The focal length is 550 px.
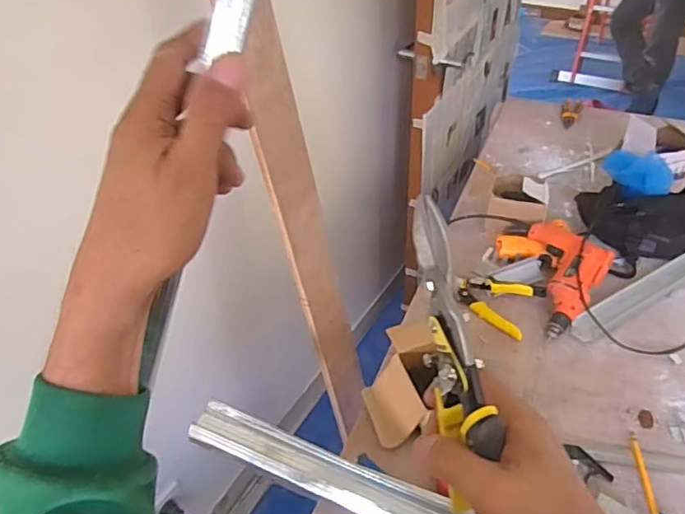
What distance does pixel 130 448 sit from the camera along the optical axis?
12.05 inches

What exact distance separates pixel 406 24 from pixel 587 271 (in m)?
0.779

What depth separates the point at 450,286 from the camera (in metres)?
0.335

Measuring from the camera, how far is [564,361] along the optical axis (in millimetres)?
959

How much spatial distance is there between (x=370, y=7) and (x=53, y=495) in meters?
1.294

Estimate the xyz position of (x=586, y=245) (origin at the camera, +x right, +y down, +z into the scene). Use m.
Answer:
(0.459, -0.023, 1.032)

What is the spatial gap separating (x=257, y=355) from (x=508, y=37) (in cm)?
121.8

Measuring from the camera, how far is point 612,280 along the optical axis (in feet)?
3.691

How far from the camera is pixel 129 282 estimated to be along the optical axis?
0.292 meters

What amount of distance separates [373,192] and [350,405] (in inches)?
27.23

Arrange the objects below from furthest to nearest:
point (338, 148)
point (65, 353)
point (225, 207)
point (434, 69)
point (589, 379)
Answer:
point (338, 148) > point (434, 69) > point (225, 207) > point (589, 379) > point (65, 353)

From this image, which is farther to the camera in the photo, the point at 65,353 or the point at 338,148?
the point at 338,148

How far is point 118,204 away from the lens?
0.296 metres

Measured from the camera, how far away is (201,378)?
3.854ft

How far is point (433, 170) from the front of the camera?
150.7cm

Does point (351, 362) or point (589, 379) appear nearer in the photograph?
point (589, 379)

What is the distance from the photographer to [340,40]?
52.82 inches

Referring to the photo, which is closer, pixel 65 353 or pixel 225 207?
pixel 65 353

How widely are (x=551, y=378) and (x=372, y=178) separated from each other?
2.770 feet

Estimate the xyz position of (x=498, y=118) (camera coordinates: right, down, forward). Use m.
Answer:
(0.465, -0.413, 1.634)

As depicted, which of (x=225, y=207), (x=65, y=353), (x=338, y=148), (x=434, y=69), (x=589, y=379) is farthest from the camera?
(x=338, y=148)

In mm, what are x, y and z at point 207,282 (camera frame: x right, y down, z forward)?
(-265, 51, 1097)

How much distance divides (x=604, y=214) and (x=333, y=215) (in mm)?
735
